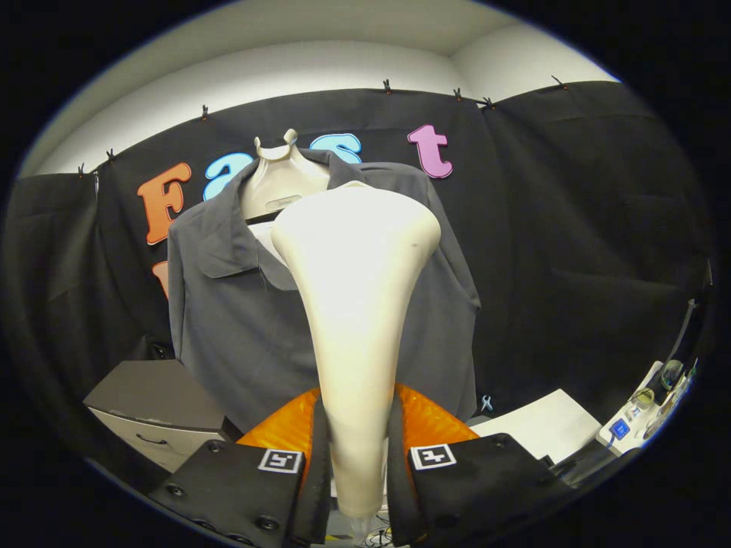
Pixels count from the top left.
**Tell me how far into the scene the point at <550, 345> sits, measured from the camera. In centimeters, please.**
Estimated at 86 cm.

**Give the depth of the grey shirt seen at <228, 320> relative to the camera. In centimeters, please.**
28 cm, roughly.

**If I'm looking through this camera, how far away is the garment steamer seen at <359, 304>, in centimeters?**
The garment steamer seen at <359, 304> sits about 11 cm away.

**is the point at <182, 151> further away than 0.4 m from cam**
yes

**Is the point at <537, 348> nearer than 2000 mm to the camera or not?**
yes

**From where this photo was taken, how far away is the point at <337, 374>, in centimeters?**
10 cm from the camera.

